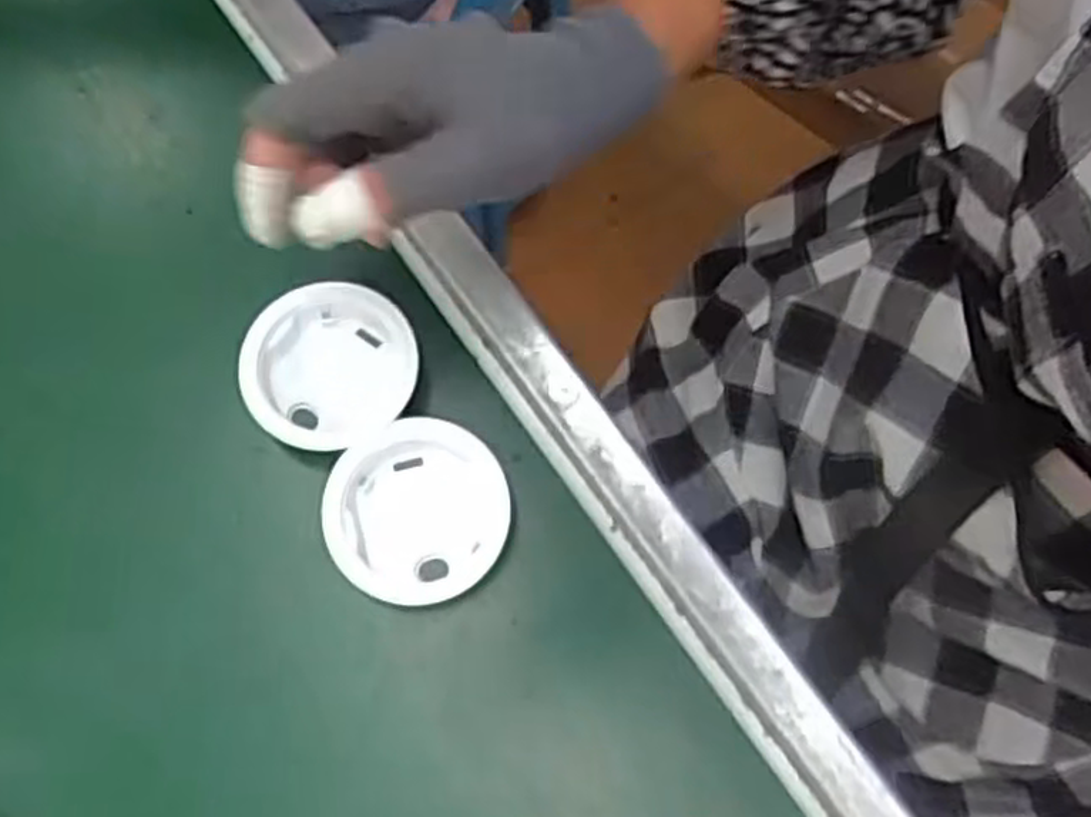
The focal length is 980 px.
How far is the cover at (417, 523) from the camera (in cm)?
39.7
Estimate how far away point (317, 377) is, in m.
0.407
